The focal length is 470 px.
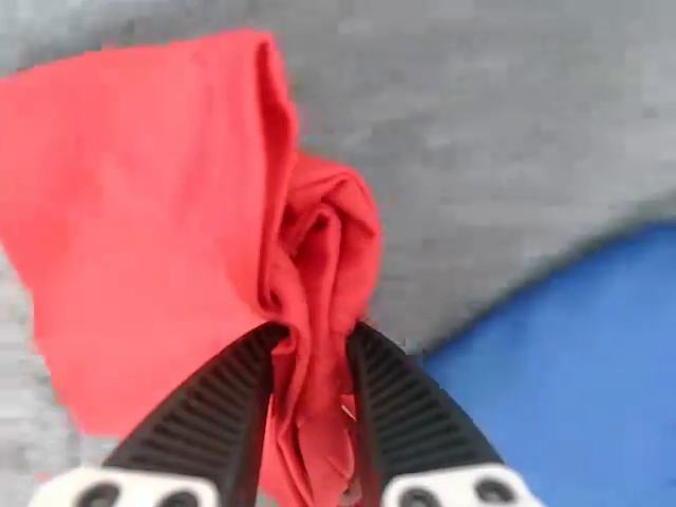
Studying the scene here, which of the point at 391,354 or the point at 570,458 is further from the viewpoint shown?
the point at 570,458

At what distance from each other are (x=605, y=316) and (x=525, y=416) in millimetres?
55

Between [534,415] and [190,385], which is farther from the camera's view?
[534,415]

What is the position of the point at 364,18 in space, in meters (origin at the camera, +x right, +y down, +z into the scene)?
(0.006, -0.087, 0.177)

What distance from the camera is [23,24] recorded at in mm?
176

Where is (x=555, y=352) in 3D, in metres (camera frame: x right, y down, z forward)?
(0.087, 0.041, 0.202)

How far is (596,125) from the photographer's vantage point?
7.55 inches

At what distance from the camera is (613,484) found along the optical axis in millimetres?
222

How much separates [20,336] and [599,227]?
263 mm

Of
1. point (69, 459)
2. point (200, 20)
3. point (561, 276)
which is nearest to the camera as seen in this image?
point (200, 20)

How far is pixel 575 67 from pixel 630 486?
0.191 m

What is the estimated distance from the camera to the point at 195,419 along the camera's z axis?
0.091 m

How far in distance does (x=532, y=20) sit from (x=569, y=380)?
5.75 inches

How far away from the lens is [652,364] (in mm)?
203

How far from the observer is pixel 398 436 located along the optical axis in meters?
0.090

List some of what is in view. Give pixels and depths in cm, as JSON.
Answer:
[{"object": "blue shirt", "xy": [561, 359], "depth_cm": 20.2}]

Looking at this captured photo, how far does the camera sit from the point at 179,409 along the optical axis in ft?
0.303

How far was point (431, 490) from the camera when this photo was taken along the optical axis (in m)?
0.075
